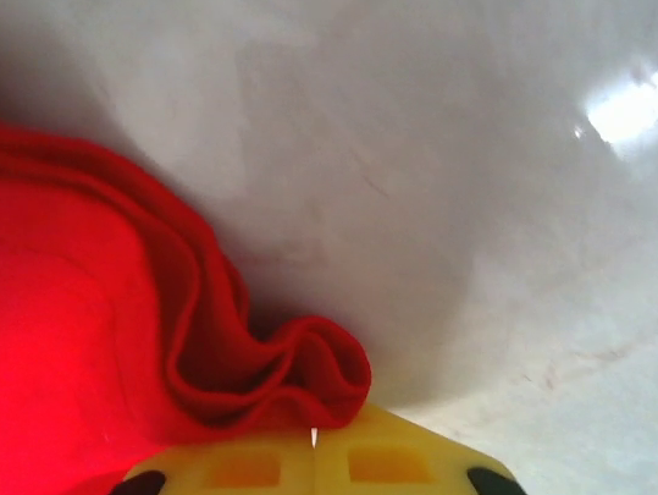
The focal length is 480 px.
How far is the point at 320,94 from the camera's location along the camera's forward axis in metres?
0.06

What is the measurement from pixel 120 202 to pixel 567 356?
0.07 m

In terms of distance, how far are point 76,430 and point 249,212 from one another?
60mm

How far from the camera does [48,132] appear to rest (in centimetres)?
6.7

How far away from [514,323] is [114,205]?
6.4 cm

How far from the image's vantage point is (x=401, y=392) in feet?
0.30

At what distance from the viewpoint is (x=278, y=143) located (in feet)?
0.21

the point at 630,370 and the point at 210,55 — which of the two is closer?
the point at 210,55

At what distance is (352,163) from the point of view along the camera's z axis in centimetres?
6.6

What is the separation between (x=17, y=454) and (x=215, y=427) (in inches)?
2.26

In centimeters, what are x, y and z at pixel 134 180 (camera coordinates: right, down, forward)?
(-2.8, -1.0, 6.7)

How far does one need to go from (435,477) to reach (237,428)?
30 millimetres

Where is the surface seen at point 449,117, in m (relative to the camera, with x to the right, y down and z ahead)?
(0.015, -0.016, 0.061)

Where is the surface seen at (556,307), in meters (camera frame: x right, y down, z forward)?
(0.035, 0.009, 0.076)

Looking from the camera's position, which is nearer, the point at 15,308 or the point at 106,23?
the point at 106,23

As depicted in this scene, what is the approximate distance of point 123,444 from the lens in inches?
3.60

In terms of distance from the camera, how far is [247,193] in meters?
0.07

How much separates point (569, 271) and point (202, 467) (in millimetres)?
59

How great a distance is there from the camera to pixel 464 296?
7.7cm

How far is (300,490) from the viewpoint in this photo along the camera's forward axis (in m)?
0.06
